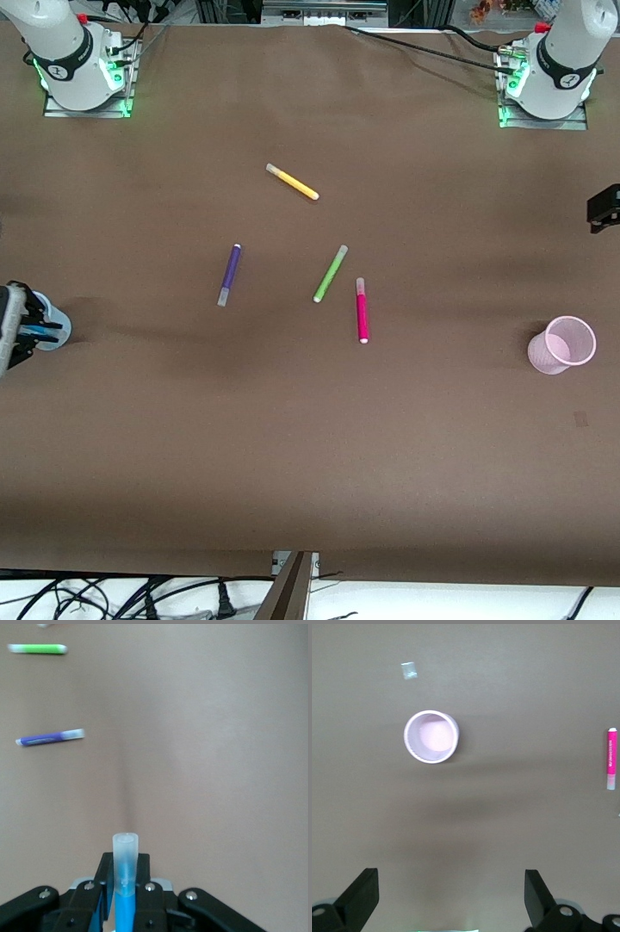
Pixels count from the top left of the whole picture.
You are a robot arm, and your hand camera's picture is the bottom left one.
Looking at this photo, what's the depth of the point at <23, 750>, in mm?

The estimated depth of the point at <23, 750> from the camera is 455 mm.

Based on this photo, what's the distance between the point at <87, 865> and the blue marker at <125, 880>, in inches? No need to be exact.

Between the point at <87, 865> and the blue marker at <125, 880>, the distance is 10 in.

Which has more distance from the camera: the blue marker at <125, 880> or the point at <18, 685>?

Of the point at <18, 685> and the blue marker at <125, 880>, the more remote from the camera is the point at <18, 685>.

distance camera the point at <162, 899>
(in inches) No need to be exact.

Looking through the camera, the point at <162, 899> is about 4 in away.

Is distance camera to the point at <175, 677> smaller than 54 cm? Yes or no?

yes

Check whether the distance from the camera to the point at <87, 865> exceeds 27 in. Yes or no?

no

